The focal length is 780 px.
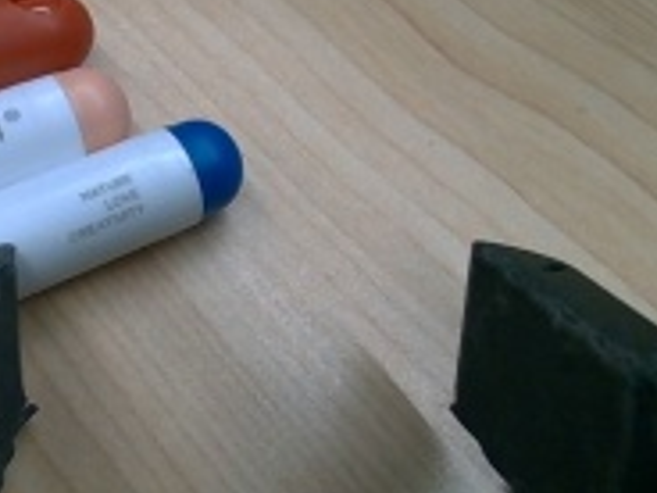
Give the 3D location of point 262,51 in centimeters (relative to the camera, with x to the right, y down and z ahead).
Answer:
(-1.2, -3.5, 14.0)

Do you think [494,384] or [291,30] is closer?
[494,384]

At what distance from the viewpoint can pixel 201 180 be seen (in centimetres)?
11.3

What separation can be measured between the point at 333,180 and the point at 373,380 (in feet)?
0.112

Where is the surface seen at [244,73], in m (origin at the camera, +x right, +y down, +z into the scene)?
(-0.015, -0.030, 0.136)

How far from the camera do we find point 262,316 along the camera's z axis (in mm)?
117

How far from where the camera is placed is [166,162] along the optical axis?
0.364 ft

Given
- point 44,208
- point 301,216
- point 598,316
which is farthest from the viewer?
point 301,216

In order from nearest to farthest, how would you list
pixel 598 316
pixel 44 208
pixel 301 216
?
1. pixel 598 316
2. pixel 44 208
3. pixel 301 216

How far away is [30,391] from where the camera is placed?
0.334ft

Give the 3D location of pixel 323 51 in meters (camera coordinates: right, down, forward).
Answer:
(-0.001, -0.035, 0.143)

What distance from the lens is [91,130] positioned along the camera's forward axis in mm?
112

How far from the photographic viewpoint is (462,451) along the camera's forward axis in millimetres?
117

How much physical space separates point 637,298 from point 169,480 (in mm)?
82

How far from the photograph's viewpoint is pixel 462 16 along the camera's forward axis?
15.7 cm

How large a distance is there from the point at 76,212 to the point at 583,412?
67 mm

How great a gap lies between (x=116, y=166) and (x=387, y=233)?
0.150ft

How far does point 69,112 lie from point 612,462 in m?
0.082

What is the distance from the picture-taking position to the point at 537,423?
0.275ft

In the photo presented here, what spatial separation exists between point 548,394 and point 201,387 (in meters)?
0.048

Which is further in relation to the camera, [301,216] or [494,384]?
[301,216]

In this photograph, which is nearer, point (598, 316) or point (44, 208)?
point (598, 316)

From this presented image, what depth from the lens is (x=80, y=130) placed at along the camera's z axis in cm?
11.1
